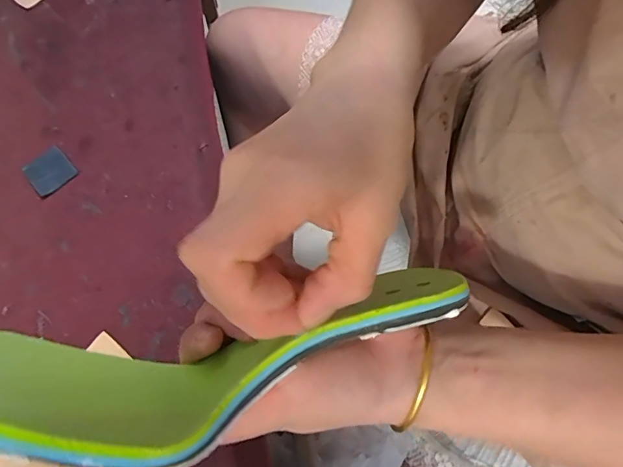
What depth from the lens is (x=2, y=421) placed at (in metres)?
0.138

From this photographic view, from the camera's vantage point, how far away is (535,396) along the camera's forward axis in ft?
0.672

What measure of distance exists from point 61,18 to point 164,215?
0.230 metres

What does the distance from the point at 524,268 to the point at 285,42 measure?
1.168 feet

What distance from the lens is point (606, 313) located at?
0.288m

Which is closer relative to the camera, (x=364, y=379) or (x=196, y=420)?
(x=196, y=420)

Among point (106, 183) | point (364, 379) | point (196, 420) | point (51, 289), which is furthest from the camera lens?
point (106, 183)

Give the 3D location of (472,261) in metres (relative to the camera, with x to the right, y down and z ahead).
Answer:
(0.130, 0.022, 0.362)

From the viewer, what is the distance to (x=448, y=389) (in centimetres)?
21.3

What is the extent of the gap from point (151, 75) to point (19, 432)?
0.308 metres

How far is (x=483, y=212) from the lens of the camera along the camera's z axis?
34.8 cm

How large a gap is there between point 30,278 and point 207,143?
159mm

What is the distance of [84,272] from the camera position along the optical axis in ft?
1.013

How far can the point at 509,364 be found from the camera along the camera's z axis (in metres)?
0.212

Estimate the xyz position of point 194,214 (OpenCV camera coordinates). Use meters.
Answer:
(-0.084, -0.014, 0.321)

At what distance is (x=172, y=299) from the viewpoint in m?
0.299

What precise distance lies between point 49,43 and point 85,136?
0.113 metres

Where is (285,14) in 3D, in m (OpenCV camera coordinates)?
(-0.029, -0.248, 0.506)

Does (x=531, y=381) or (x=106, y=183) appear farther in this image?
(x=106, y=183)

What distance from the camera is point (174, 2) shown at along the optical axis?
1.325 feet

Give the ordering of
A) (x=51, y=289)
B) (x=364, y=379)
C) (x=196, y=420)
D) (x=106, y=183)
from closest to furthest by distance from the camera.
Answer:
(x=196, y=420)
(x=364, y=379)
(x=51, y=289)
(x=106, y=183)

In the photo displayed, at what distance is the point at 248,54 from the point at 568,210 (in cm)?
39.0

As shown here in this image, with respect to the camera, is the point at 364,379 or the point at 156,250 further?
the point at 156,250
